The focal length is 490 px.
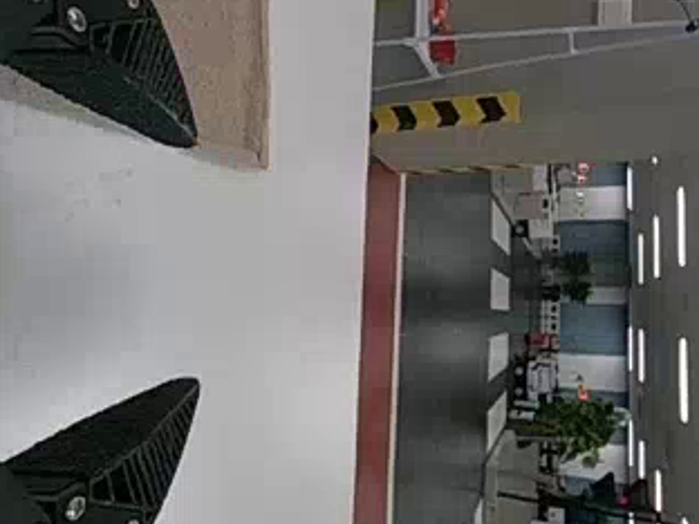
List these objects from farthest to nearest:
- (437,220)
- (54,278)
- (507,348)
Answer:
(507,348) > (437,220) > (54,278)

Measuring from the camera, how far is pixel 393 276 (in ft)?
9.764

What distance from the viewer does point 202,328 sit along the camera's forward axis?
306mm

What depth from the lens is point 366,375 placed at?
8.554 ft

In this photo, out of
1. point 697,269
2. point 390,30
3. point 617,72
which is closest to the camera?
point 617,72

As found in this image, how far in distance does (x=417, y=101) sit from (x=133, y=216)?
2009 mm

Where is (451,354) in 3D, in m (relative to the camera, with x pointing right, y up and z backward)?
(0.949, -0.861, -4.450)

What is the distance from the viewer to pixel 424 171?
2916 millimetres

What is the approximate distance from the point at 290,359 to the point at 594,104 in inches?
74.58

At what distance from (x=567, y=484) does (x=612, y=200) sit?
719.6 centimetres

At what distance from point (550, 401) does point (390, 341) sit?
7343 mm

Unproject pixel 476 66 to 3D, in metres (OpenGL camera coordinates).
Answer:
(0.522, 0.807, -1.956)

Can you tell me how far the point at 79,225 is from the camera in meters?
0.236

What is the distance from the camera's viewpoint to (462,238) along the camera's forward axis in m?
4.844

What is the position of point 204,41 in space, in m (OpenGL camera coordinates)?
(-0.088, 0.135, -0.304)

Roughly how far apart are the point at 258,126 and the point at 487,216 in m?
6.275

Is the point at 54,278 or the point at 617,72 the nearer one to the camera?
the point at 54,278

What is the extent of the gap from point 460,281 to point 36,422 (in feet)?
15.524

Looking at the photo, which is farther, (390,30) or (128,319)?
(390,30)

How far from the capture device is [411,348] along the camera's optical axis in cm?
334.0

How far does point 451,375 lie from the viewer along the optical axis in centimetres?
445.2

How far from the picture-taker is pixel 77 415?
0.234 metres
